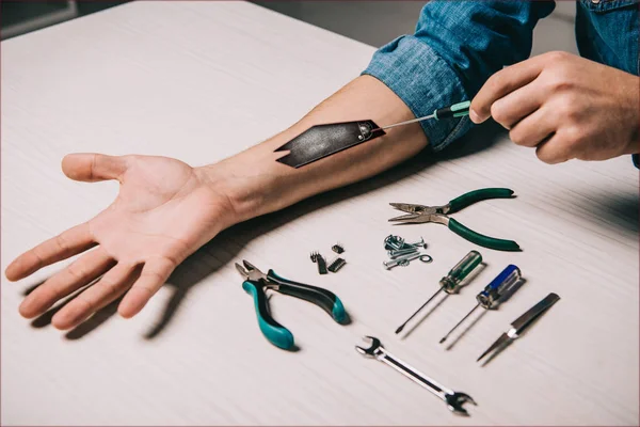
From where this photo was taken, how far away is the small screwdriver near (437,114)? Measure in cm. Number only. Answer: 87.8
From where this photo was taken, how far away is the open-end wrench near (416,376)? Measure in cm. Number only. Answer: 71.6
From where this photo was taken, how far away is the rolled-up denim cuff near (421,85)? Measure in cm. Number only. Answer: 92.7
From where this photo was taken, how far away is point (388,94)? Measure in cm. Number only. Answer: 92.9
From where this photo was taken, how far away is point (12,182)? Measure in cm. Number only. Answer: 90.7
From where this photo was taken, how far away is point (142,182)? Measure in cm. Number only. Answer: 83.9
